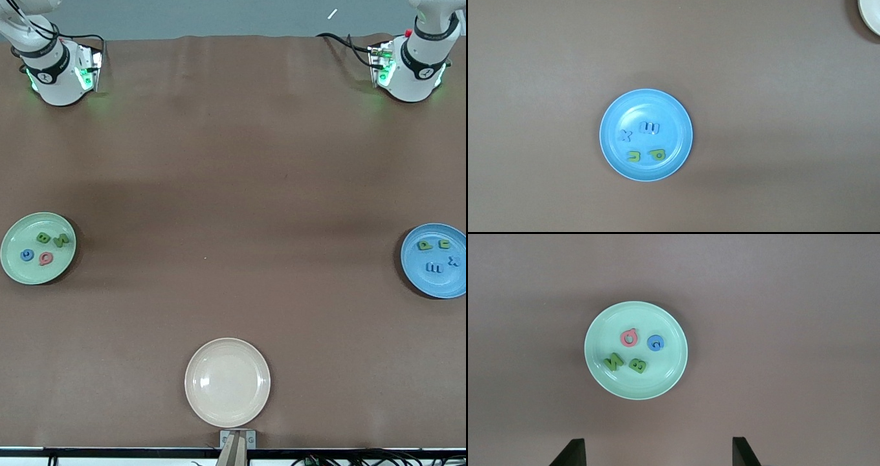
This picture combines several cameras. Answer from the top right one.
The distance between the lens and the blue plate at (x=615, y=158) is 62 cm.
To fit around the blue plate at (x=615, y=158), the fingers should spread 20 cm.
